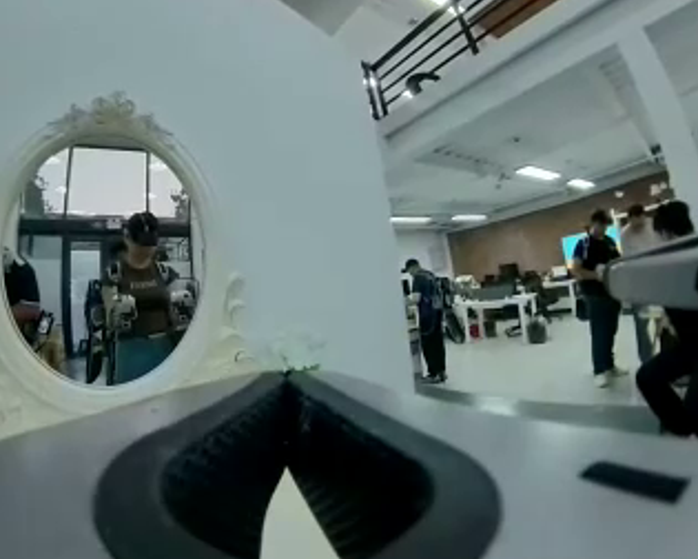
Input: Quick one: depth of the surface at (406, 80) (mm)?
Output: 3396
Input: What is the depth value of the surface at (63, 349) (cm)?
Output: 55.4
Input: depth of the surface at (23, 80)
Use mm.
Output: 432
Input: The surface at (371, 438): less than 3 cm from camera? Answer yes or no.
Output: No.
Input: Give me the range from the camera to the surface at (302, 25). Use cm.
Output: 100.5
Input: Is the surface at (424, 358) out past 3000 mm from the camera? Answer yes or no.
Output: Yes.
